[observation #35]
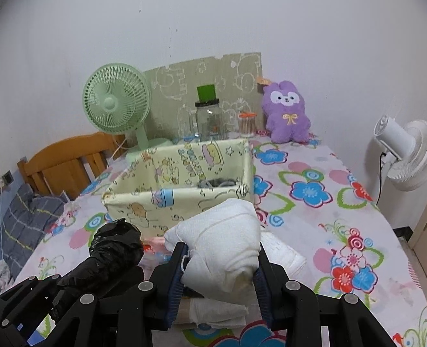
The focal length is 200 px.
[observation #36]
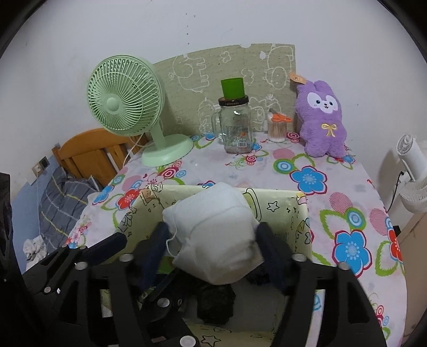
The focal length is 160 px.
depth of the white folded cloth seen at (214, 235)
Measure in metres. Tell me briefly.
Maybe 0.114 m.

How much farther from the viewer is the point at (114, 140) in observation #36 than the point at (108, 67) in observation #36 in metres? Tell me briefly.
Depth difference is 0.377 m.

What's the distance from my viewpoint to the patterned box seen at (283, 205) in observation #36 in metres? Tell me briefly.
It's 0.166 m away.

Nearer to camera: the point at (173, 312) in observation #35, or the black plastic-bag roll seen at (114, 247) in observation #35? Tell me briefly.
The point at (173, 312) in observation #35 is closer to the camera.

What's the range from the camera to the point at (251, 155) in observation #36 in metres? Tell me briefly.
Maybe 0.398 m.

